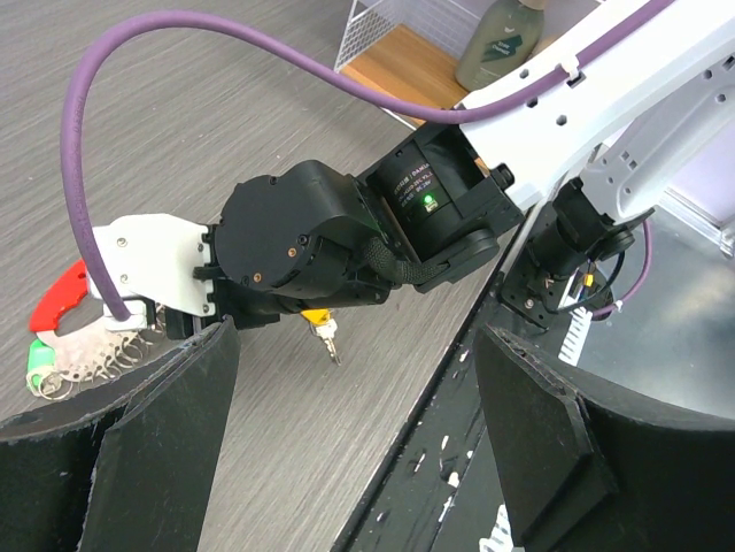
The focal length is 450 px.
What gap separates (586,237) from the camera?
1.544ft

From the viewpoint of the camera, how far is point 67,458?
2.41 inches

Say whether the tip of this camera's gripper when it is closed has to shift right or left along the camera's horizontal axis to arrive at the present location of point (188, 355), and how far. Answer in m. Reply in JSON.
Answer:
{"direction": "left", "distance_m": 0.040}

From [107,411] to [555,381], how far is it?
0.085 meters

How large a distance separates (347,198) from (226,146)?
0.359 metres

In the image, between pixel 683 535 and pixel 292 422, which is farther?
pixel 292 422

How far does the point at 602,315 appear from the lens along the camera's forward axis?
0.563 metres

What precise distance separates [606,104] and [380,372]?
0.309 m

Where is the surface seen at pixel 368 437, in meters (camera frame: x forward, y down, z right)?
(0.412, 0.146, 0.000)

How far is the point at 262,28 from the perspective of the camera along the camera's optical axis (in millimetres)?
642

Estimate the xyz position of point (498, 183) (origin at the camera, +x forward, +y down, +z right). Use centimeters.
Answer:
(23.0, -4.9, 6.7)

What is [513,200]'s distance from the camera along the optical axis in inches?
9.35

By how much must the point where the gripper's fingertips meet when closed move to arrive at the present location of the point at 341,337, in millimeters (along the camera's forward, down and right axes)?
(302, 41, -23)

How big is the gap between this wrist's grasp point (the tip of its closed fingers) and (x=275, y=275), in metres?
0.072

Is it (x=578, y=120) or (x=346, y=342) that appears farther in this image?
(x=346, y=342)

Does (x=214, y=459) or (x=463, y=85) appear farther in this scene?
(x=463, y=85)

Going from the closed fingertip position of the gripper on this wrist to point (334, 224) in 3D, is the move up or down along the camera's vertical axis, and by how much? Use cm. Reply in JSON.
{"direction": "up", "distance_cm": 4.2}

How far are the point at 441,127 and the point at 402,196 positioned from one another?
43mm

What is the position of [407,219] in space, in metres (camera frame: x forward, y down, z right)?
(0.257, -0.034, 0.022)

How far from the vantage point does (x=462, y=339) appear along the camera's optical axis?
491mm

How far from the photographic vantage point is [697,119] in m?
0.325

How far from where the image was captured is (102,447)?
7.0 cm

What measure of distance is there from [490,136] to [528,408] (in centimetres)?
17.1

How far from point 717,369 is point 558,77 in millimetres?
553

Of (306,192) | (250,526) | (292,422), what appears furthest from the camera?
(292,422)

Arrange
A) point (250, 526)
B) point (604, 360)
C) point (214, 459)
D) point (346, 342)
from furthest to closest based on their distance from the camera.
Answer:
point (604, 360) → point (346, 342) → point (250, 526) → point (214, 459)

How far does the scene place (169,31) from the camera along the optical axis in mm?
582
